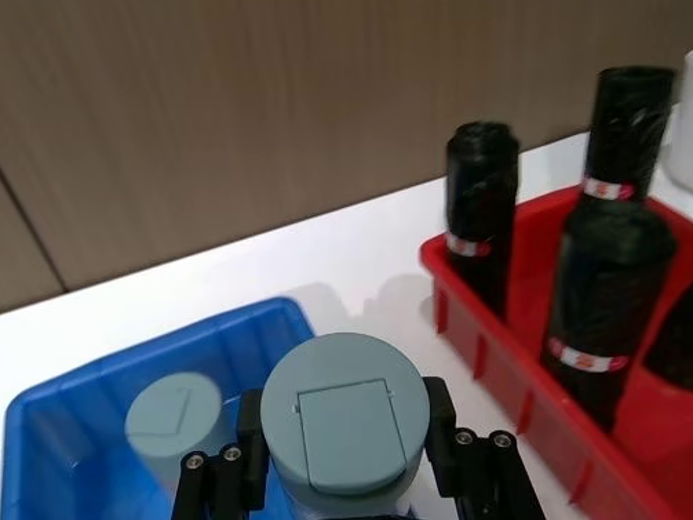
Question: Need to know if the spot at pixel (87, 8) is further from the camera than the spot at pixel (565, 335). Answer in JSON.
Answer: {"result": true}

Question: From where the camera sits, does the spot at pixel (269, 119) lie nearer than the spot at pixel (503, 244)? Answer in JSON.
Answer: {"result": false}

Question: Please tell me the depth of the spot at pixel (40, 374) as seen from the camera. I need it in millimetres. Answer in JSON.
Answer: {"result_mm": 409}

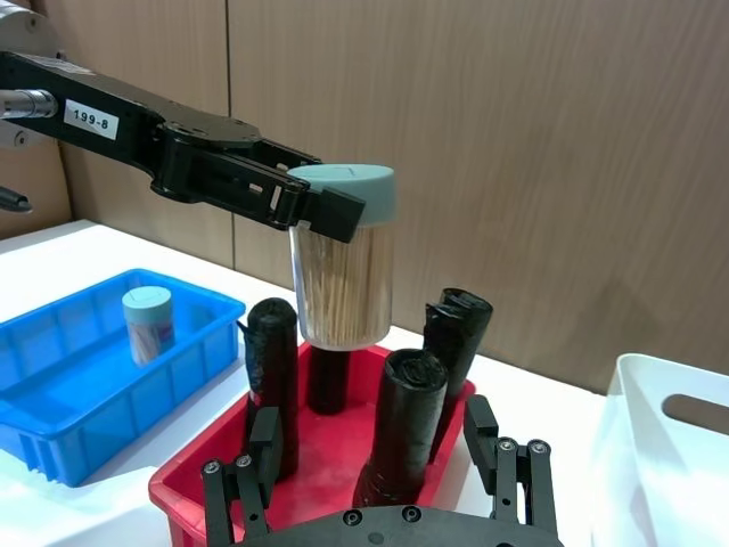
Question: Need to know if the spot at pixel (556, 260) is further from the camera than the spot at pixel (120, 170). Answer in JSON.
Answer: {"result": false}

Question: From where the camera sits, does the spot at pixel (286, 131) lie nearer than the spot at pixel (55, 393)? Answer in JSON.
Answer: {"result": false}

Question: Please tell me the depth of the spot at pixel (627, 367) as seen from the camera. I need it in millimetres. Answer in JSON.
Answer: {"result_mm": 424}

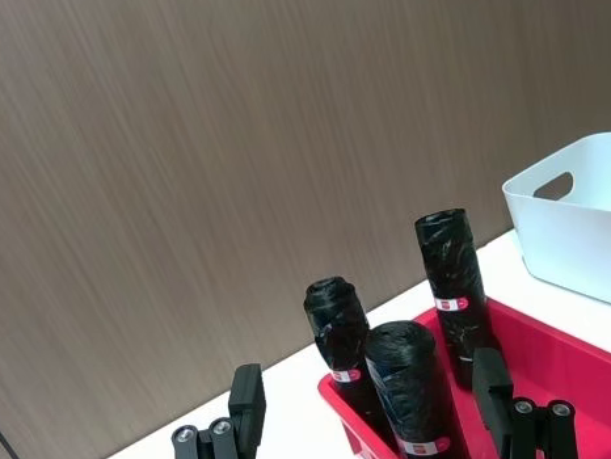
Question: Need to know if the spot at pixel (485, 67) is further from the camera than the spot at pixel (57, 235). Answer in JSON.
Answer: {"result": true}

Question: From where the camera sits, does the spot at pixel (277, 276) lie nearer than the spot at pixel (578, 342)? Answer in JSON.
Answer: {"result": false}

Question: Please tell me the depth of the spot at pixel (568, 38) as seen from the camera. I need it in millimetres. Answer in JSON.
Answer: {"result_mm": 683}

